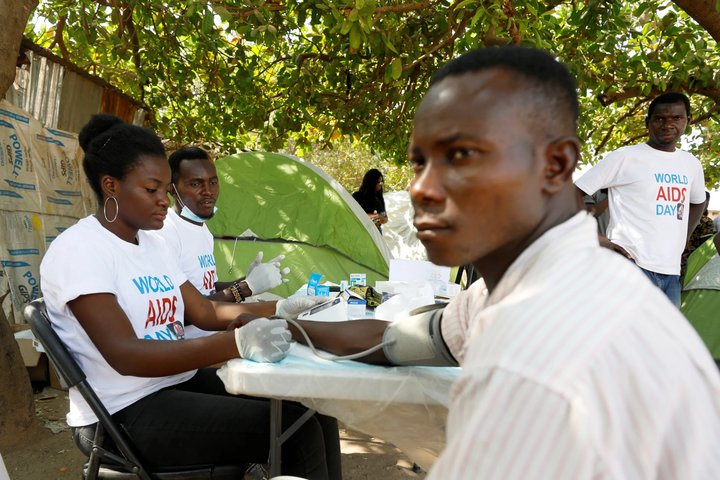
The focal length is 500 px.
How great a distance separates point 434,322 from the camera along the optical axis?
108 centimetres

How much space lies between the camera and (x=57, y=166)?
3.74m

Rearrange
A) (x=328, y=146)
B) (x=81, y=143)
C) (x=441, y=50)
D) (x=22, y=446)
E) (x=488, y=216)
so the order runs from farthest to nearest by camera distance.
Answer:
(x=328, y=146)
(x=441, y=50)
(x=22, y=446)
(x=81, y=143)
(x=488, y=216)

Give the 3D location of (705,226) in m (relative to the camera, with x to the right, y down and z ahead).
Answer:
(2.66, -0.11, 3.82)

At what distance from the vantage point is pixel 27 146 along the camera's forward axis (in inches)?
136

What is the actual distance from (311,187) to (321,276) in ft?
6.39

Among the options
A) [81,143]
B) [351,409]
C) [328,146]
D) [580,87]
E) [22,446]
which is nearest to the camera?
[351,409]

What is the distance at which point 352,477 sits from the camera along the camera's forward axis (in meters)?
2.35

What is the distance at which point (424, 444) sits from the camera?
46.7 inches

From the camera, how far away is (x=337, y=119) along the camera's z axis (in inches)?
190

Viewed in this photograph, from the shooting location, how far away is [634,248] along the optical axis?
2680 millimetres

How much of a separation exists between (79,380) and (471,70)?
123 cm

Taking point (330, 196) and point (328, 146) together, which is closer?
point (330, 196)

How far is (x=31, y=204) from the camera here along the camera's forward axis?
347cm

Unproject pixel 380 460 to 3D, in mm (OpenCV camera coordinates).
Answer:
(103, 1121, 2523)

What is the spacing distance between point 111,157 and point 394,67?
181 centimetres

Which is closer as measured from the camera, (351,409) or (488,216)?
(488,216)

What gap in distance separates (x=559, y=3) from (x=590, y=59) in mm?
466

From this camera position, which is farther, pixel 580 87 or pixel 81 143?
pixel 580 87

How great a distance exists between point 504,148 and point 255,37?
2.72 meters

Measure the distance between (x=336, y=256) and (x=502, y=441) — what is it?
353 centimetres

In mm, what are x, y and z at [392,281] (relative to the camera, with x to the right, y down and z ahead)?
(161, 202, 2434)

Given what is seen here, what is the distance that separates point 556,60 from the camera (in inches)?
28.1
